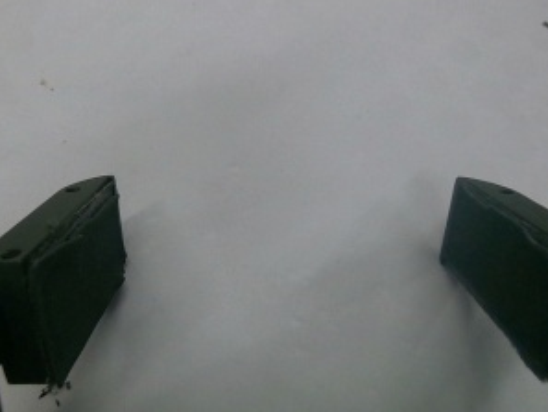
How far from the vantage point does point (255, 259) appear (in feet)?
0.34

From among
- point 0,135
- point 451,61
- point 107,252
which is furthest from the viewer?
point 451,61

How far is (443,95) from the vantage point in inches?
5.03

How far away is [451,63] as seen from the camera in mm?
133

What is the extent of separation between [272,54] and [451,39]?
0.06 m

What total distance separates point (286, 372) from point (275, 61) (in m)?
0.09

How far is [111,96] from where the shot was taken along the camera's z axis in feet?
0.39

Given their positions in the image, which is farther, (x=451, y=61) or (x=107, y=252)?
(x=451, y=61)

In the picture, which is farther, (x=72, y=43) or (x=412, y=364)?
(x=72, y=43)

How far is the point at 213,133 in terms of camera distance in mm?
117

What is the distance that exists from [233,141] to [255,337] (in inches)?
2.15

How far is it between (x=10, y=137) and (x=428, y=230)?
12.0 cm

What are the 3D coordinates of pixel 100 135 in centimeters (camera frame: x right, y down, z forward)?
(-5.0, -2.0, 11.4)

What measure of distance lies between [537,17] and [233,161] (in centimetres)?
12.2

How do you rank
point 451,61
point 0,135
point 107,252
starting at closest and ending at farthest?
point 107,252, point 0,135, point 451,61

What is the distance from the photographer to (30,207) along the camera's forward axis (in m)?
0.10

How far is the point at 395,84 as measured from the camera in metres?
0.13

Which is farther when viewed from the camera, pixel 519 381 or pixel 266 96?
pixel 266 96

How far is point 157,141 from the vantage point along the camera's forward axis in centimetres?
11.4

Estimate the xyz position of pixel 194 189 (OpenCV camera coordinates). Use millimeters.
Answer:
(-22, -5, 109)

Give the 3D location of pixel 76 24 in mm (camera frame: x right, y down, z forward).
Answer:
(-66, -60, 130)

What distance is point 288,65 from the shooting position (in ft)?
0.42

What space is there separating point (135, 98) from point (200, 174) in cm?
3.3
